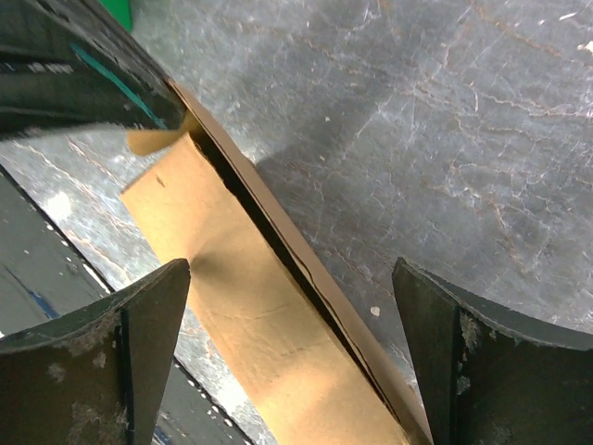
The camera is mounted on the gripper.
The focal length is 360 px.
From the camera's viewpoint, the farther of point (x=421, y=236) and point (x=261, y=201) is point (x=421, y=236).
Measured from the camera, point (x=201, y=159) is 0.146 metres away.
The nearer to the camera, of point (x=43, y=156) and point (x=293, y=312), is point (x=293, y=312).
Point (x=242, y=336) sits 0.151 metres from the camera.
distance from point (x=293, y=312) to point (x=242, y=336) is roughly 0.026 metres
Point (x=43, y=156) and point (x=201, y=159) sit about 0.230 metres from each other.
The picture puts point (x=205, y=382) at a depth of 0.293 metres.
